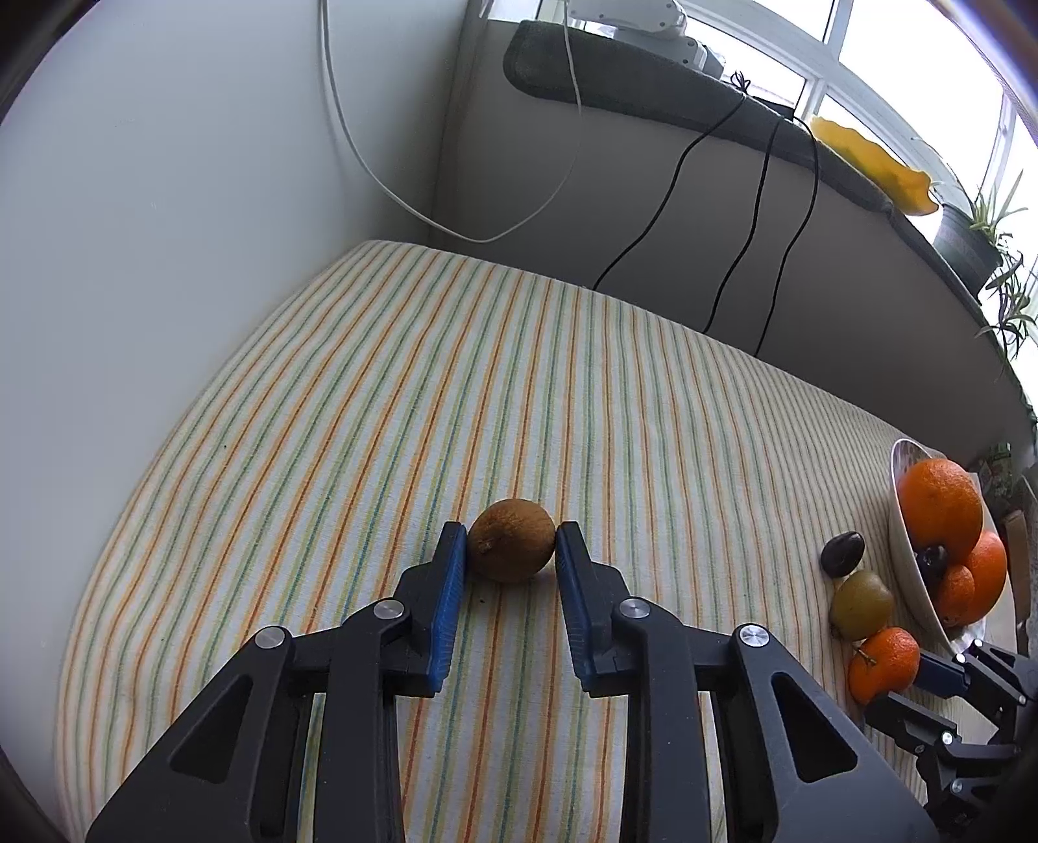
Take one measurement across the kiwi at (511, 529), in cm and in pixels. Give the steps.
True span: about 2.7 cm
Opposite edges: (508, 584), (514, 498)
Span in the image = sqrt((514 - 508)^2 + (584 - 498)^2) = 86 px
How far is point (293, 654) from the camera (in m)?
0.064
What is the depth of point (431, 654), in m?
0.070
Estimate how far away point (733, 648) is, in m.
0.064
